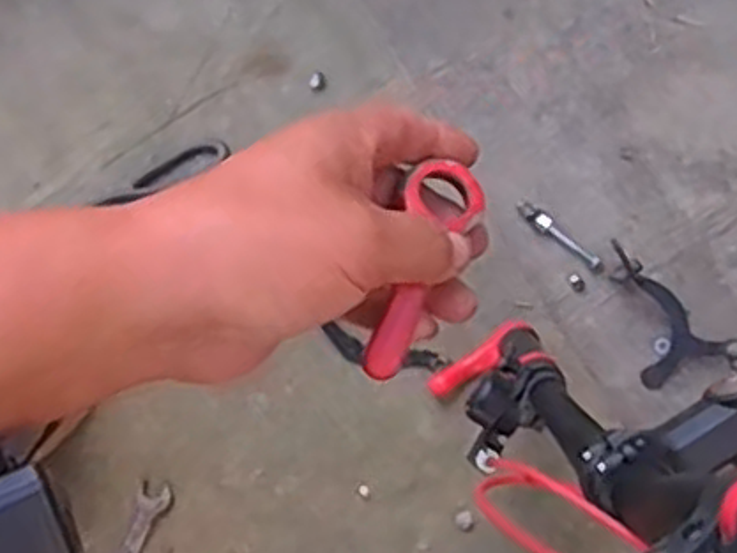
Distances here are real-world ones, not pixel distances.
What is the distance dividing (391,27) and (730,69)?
11.38 inches

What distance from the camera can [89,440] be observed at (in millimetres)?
811

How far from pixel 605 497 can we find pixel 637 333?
312 mm

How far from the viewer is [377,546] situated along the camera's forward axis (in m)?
0.763

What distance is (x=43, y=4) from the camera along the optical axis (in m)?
0.916

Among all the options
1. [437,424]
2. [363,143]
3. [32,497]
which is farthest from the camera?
[437,424]

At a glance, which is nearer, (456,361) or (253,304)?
(253,304)

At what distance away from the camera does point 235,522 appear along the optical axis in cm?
78.1

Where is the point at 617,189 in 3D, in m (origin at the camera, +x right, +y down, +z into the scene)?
(0.201, -0.070, 0.811)

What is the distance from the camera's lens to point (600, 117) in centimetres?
82.7

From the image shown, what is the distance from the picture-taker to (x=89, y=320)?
0.301 metres

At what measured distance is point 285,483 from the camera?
0.781 meters

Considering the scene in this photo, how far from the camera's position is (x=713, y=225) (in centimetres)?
79.3

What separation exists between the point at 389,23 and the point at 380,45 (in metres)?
0.021

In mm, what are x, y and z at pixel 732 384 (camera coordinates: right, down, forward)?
(183, 54, 506)

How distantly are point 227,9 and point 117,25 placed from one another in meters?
0.098

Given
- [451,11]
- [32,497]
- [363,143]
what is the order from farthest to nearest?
[451,11] → [363,143] → [32,497]

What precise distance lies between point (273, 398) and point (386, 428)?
0.090 metres

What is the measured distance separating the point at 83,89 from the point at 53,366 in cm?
62.1

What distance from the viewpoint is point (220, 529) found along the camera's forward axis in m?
0.782

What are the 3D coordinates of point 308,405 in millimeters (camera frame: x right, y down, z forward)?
(-45, 98, 796)

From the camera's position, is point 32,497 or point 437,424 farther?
point 437,424
